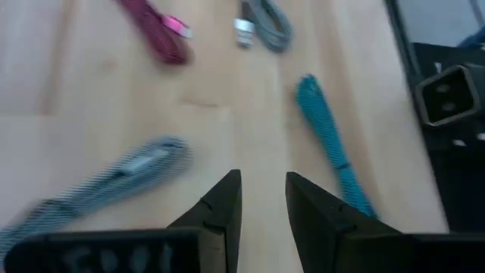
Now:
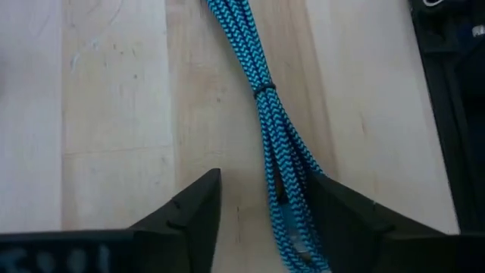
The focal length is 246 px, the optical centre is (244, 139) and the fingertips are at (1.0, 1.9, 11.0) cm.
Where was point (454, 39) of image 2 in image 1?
[446, 143]
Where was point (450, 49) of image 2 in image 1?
[444, 148]
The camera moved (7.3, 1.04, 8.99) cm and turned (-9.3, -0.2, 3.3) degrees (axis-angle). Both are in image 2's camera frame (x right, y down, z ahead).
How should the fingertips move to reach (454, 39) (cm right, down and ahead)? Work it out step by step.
Same point in image 1: (446, 143)
Lens distortion: small
Without the rotation = (446, 143) rotated by (9.3, 0.2, -3.3) degrees = (449, 91)
Shift in y = 91 - 39 = 52 px
Pixels from centre = 91 - 139 = -48 px
Depth = (focal length · move down - pixels from centre · move ahead) / shift = (246 · 1.04 - (-48) · 8.99) / 52 = (255.84 - (-431.52)) / 52 = 687.36 / 52 = 13.2 cm
Right of the camera = (x - centre x) · depth / focal length = (454 - 244) · 13.2 / 246 = 11.3 cm
Down from the camera = (y - centre y) · depth / focal length = (39 - 139) · 13.2 / 246 = -5.4 cm
Offset = (right, down, depth) - fingertips = (11.3, -5.4, 13.2) - (1.0, 1.9, 11.0) = (10.3, -7.3, 2.2) cm
Between the fingers? no
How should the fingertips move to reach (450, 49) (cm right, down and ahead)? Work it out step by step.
Same point in image 1: (444, 148)
Lens distortion: small
Without the rotation = (444, 148) rotated by (9.3, 0.2, -3.3) degrees = (447, 96)
Shift in y = 96 - 49 = 47 px
Pixels from centre = 96 - 139 = -43 px
Depth = (focal length · move down - pixels from centre · move ahead) / shift = (246 · 1.04 - (-43) · 8.99) / 47 = (255.84 - (-386.57)) / 47 = 642.41 / 47 = 13.7 cm
Right of the camera = (x - centre x) · depth / focal length = (450 - 244) · 13.7 / 246 = 11.5 cm
Down from the camera = (y - centre y) · depth / focal length = (49 - 139) · 13.7 / 246 = -5.0 cm
Offset = (right, down, depth) - fingertips = (11.5, -5.0, 13.7) - (1.0, 1.9, 11.0) = (10.5, -6.9, 2.7) cm
Between the fingers? no
